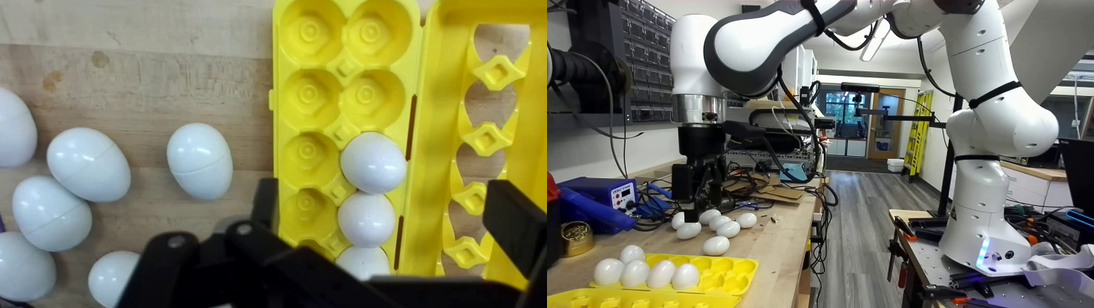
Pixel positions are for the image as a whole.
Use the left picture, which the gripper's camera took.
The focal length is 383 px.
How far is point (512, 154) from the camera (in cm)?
30.3
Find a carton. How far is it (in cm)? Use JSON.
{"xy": [309, 42], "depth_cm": 29.1}
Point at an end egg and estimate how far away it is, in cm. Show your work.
Position in the image: (374, 162)
Edges: (351, 141), (397, 187)
Apparent span = √((397 − 351)² + (187 − 141)²) = 65 px
Real span ≈ 4.8 cm
Depth = focal length × real span / apparent span = 383 × 4.8 / 65 = 28.3 cm
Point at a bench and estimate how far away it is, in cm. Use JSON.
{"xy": [184, 85], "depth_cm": 29.7}
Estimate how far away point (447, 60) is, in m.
0.305
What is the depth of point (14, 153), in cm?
27.3
